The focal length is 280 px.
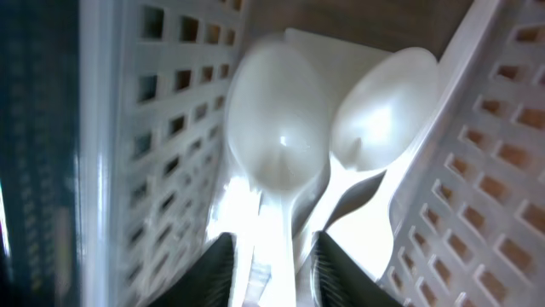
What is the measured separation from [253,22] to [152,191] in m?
0.085

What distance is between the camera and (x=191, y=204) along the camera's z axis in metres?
0.120

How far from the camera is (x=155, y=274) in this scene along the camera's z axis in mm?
97

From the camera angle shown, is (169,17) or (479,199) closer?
(169,17)

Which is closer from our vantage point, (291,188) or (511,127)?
(511,127)

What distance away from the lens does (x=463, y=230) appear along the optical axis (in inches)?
4.22

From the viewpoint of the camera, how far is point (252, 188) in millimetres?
145

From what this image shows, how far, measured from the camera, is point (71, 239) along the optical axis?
0.172 m

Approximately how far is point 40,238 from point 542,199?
247 mm

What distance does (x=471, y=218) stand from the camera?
0.344 feet

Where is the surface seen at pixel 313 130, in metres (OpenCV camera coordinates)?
(0.021, -0.010, 0.133)

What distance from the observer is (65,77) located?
13.9 centimetres

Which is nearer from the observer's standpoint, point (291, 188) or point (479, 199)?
point (479, 199)

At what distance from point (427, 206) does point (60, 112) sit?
7.61 inches

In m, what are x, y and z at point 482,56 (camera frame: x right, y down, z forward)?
(0.091, -0.041, 0.117)

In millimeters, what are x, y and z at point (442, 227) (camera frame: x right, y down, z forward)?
(75, 32, 119)

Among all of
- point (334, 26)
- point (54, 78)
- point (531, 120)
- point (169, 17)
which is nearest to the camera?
point (169, 17)

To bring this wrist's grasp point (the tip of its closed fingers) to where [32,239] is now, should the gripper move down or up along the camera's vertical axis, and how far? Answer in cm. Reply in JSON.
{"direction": "down", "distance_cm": 2.0}

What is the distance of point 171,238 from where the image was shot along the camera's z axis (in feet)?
0.346

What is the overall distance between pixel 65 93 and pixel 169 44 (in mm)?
111

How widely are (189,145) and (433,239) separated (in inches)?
4.43

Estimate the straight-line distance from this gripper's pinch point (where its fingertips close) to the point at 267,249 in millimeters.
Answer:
67

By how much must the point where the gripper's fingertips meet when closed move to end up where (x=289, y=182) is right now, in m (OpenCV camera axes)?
(0.010, -0.020, 0.047)

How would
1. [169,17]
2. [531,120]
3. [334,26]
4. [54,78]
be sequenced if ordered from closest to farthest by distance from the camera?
[169,17] → [531,120] → [334,26] → [54,78]

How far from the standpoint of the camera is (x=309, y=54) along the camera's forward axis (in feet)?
0.406

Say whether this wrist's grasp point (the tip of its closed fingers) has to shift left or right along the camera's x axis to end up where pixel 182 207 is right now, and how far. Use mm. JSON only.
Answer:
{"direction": "left", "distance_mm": 34}

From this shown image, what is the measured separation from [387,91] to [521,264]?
7.5 centimetres
